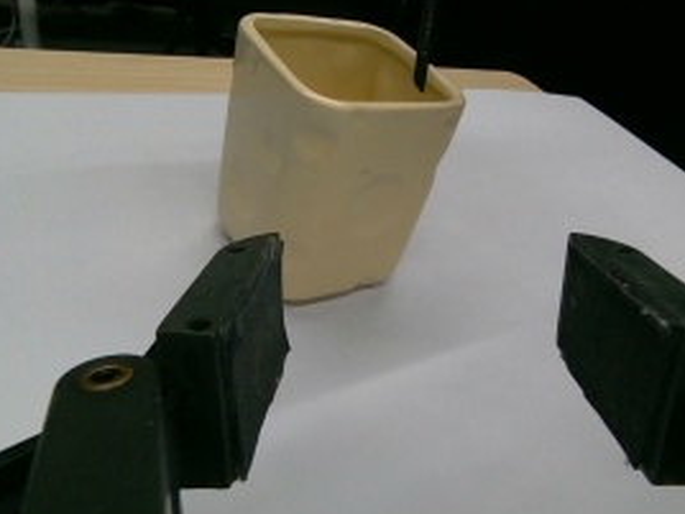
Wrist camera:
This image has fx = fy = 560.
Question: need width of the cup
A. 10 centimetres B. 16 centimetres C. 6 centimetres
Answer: A

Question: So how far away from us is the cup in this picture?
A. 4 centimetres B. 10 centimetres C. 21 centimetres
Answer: C

